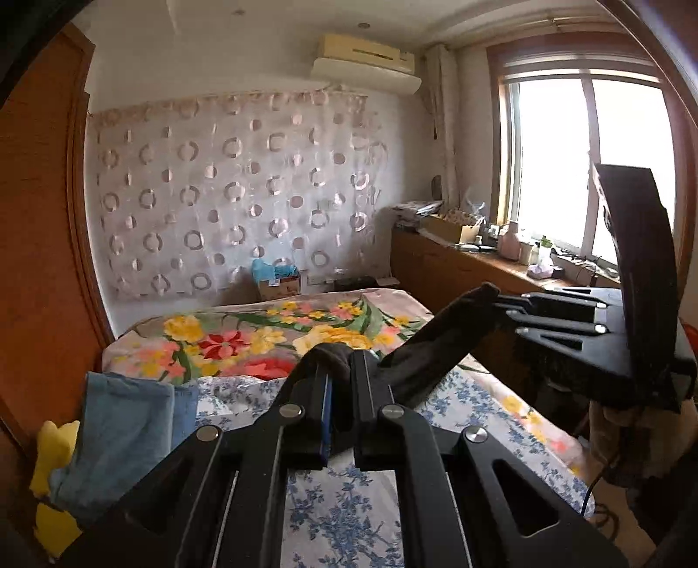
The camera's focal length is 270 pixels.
depth of the bright flowered blanket located at (244,337): 974 mm
the bed located at (349,503) depth value: 257 mm
front-most of the pants located at (436,350), point (128,269): The pants located at (436,350)
spatial distance the bright flowered blanket located at (244,337) to the pants located at (436,350): 923 mm
